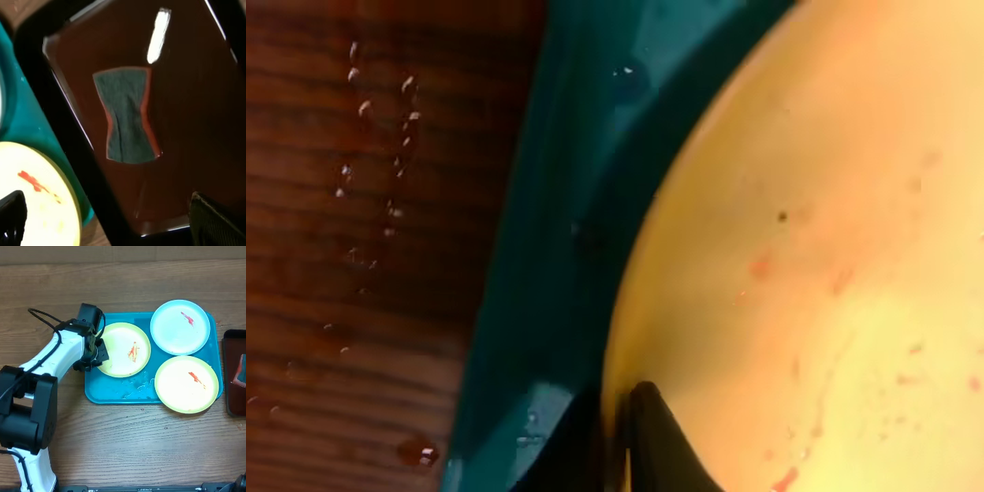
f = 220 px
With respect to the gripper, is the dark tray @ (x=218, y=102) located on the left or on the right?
right
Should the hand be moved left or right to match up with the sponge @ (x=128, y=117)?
right
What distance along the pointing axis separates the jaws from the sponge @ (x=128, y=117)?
about 11.9 cm
